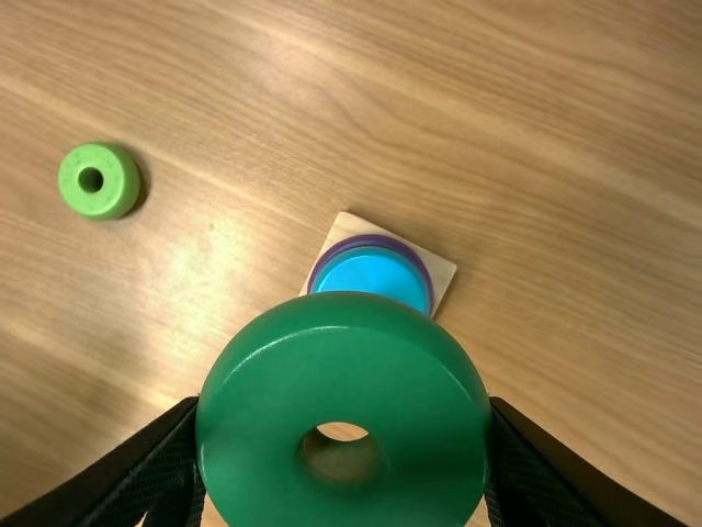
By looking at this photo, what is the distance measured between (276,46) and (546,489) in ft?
0.974

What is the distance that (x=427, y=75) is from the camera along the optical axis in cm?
28.1

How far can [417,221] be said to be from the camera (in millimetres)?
289

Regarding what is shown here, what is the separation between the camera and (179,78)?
11.52 inches

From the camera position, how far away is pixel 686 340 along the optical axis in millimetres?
284

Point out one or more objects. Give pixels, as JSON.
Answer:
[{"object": "dark green ring", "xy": [264, 407]}, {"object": "light blue ring", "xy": [377, 276]}]

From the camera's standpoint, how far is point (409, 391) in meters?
0.075

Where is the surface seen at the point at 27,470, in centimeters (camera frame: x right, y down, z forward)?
(-24.3, 15.8, 32.4)

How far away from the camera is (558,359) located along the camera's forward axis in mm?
291

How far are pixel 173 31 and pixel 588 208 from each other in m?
0.306

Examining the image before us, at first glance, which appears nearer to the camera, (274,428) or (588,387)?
(274,428)

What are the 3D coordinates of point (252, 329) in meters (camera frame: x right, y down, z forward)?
(-0.018, 0.012, 0.082)

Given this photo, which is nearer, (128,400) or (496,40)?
(496,40)

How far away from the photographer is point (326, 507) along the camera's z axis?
3.19 inches

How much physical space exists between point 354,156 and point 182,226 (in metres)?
0.131

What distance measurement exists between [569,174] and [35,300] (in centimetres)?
39.0

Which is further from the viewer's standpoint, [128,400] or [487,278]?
[128,400]

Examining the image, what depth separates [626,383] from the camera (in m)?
0.289
